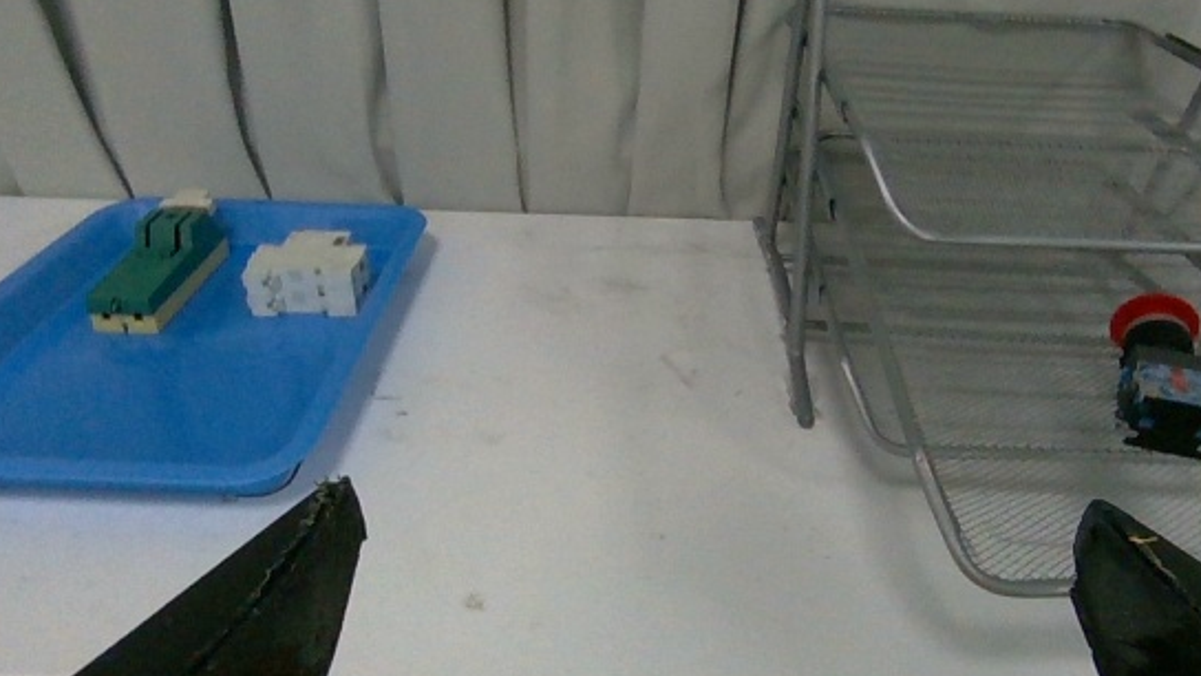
Input: Suppose a robot must pull the white terminal block at (x=307, y=277), not push it, so it lines up with the image centre. Which side of the white terminal block at (x=307, y=277) should the gripper hold, right or left?
A: left B: right
Output: B: right
Input: If every pixel's y is replaced by the image height minus y, which side of the green-and-beige block at (x=157, y=268) does the button at (x=1166, y=372) land on, right or left?
A: left B: right
Output: B: right
Input: If the camera pans steadily, which direction, left or right, keeps the white terminal block at (x=307, y=277) in view the longest?
A: left B: right
Output: A: left
Input: To crop this photo so the green-and-beige block at (x=157, y=268) is cut out but the button at (x=1166, y=372) stays in, which side should be trimmed: left or right?
A: right B: left
Output: B: left
Input: Pulled directly away from the camera, would the button at (x=1166, y=372) lead the way ahead of the green-and-beige block at (x=157, y=268)?
A: no B: yes
Output: A: no
